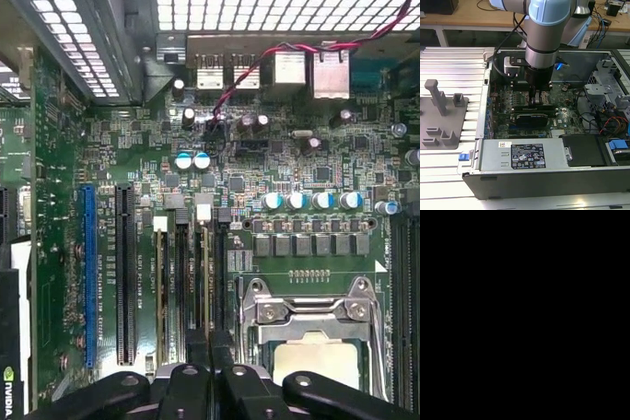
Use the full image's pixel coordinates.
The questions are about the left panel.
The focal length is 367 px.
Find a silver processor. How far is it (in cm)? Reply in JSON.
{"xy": [309, 357], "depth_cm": 18.3}
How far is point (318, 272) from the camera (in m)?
0.191
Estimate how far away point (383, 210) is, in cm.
18.7
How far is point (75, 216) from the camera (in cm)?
16.2
